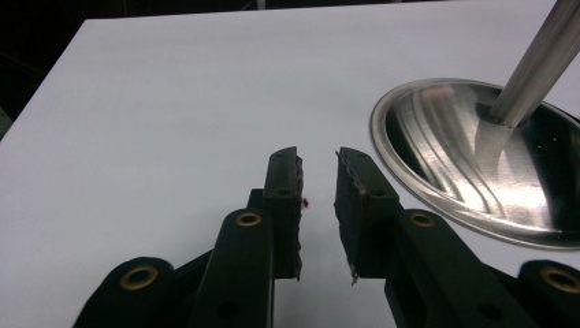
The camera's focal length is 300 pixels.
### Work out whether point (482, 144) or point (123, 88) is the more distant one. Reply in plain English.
My answer is point (123, 88).

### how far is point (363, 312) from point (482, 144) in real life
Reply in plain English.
It comes to 4.8 in.

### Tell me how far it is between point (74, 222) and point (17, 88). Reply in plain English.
Just about 48.8 in.

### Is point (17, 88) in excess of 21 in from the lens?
yes

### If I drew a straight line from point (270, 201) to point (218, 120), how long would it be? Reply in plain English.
Somewhere around 5.2 in.

